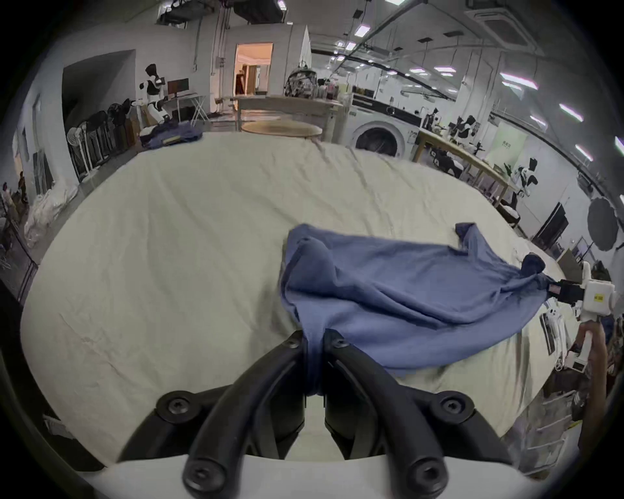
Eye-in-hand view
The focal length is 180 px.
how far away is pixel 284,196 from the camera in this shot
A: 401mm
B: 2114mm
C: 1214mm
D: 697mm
A
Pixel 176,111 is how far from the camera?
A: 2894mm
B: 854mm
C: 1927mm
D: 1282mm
A
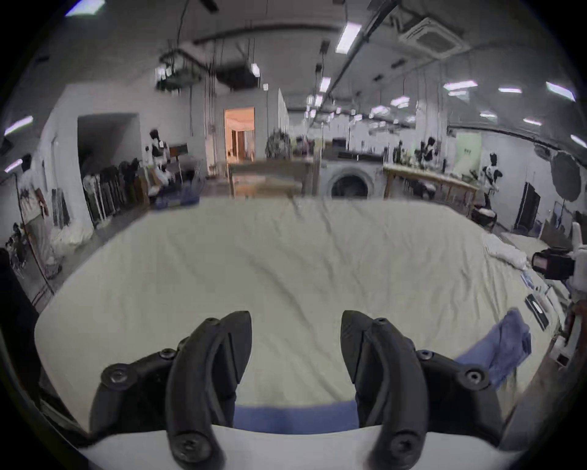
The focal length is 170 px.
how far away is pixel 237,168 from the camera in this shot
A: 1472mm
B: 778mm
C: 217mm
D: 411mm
A
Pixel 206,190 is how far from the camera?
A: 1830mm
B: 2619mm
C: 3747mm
C
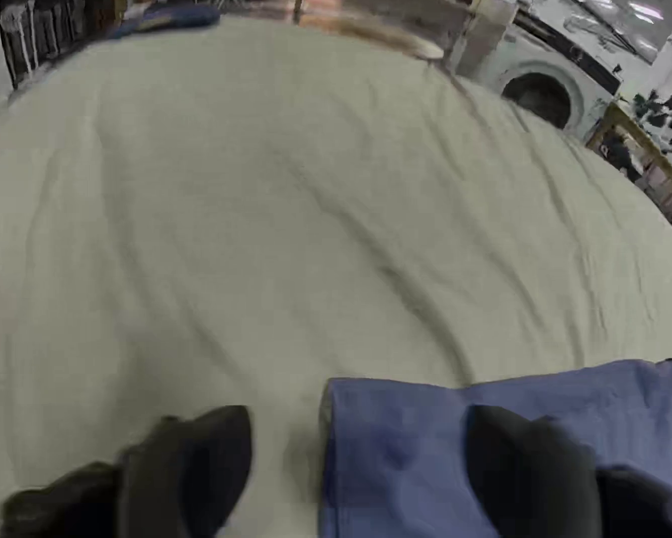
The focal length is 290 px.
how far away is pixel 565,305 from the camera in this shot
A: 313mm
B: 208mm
B
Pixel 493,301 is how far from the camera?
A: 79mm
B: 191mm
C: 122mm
B
